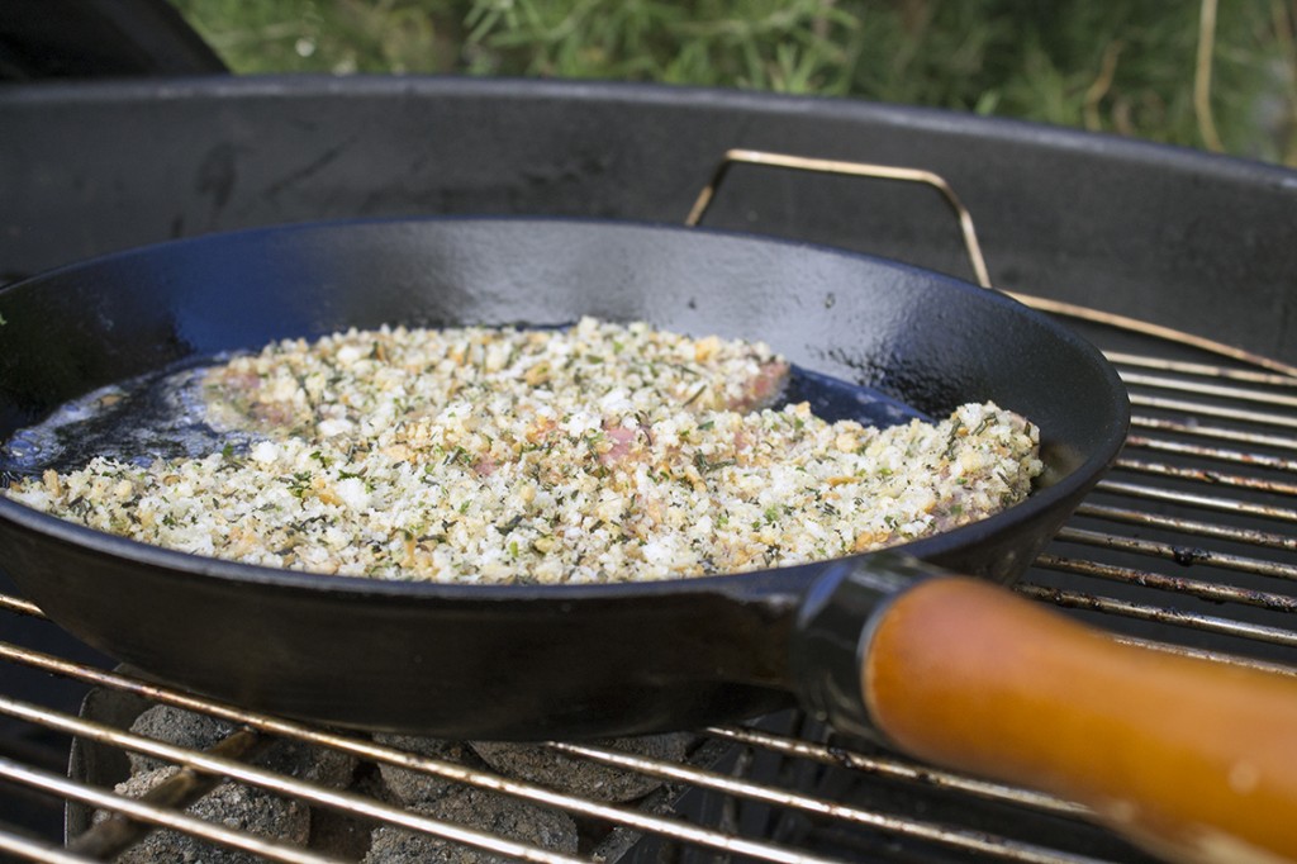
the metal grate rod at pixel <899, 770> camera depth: 44.5 centimetres
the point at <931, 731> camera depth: 34.8 centimetres
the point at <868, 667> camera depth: 35.4 centimetres
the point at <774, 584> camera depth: 38.4 centimetres
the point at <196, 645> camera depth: 41.1 centimetres
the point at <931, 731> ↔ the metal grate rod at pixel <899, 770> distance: 10.0 centimetres
